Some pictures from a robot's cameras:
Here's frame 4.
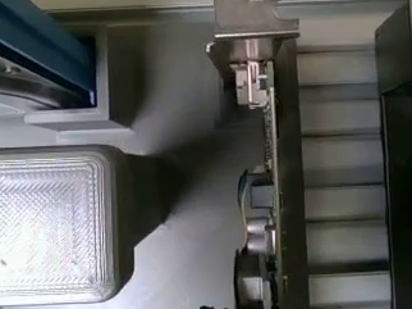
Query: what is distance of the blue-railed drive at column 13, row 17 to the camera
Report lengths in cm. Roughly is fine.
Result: 12
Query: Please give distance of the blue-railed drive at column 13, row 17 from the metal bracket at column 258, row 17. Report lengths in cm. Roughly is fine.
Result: 6
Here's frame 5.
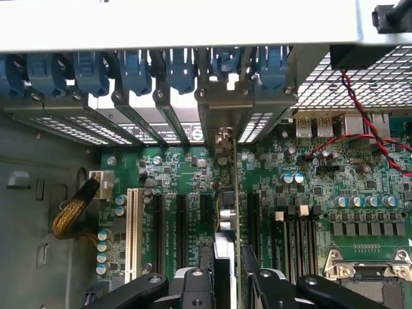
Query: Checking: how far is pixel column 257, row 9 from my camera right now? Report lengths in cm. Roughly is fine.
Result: 8
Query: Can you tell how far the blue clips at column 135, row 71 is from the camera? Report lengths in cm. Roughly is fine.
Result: 11
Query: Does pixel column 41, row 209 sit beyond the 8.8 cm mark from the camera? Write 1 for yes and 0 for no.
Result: 1
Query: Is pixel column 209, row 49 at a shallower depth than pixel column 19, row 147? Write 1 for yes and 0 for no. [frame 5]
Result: 1
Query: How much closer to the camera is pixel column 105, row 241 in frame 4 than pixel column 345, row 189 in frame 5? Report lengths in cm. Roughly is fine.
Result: 13
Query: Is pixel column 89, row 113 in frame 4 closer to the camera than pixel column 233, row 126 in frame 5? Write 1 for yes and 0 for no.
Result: 0
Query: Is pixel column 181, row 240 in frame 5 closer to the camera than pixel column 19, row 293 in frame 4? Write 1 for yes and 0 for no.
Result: 0
